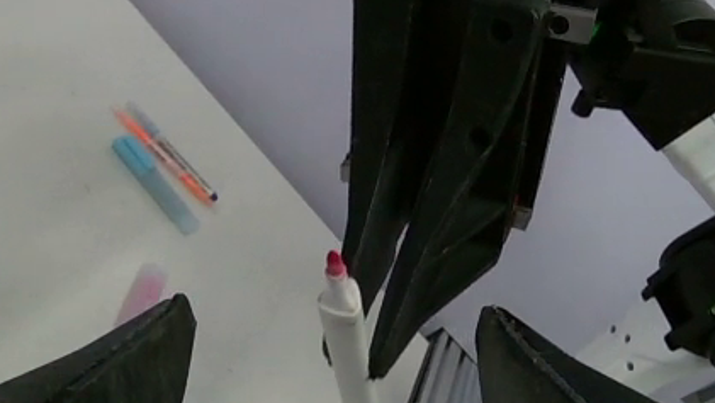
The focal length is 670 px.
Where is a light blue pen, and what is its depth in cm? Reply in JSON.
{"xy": [129, 150], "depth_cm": 66.4}
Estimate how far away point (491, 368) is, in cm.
13.1
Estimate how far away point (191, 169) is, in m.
0.721
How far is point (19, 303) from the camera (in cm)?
48.8
